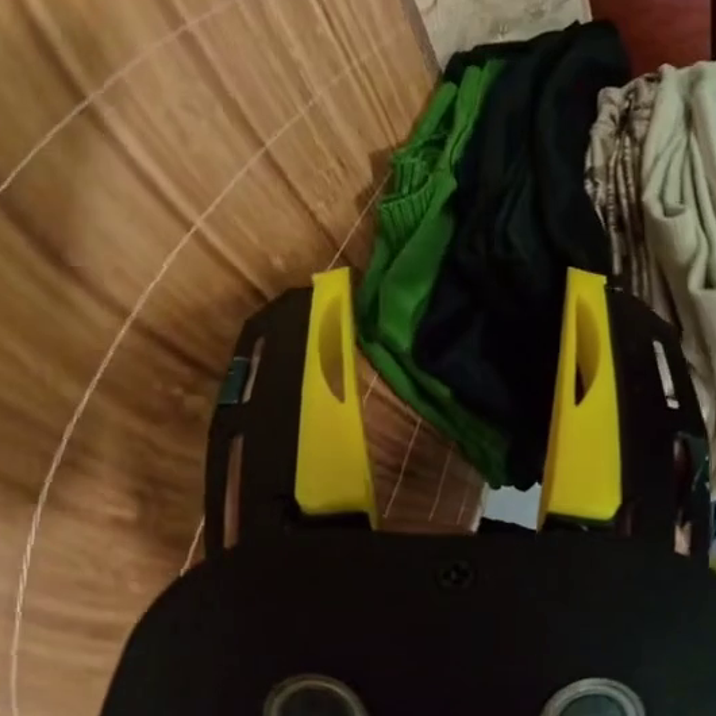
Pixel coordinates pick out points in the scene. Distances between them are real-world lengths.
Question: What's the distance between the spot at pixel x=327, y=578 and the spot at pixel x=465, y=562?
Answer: 0.8 inches

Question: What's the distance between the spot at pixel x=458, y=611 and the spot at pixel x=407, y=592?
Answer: 0.3 inches

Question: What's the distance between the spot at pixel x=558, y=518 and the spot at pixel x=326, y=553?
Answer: 1.6 inches

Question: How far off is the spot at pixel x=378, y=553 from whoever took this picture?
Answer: 2.2 inches

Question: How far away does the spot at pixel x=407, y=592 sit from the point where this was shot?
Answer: 2.0 inches

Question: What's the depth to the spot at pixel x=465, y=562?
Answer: 2.1 inches

